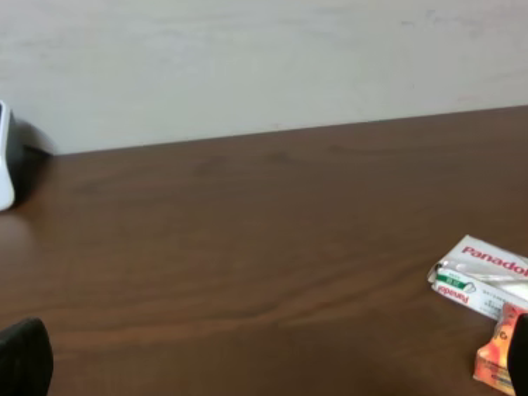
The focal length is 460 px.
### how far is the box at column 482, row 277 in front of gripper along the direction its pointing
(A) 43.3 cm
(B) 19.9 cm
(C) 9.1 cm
B

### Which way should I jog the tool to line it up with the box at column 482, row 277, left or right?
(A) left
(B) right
B

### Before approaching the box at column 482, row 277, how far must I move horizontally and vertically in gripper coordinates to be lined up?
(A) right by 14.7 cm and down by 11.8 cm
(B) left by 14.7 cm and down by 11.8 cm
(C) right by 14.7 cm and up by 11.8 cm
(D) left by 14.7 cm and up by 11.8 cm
A

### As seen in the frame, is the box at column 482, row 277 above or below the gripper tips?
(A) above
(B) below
A

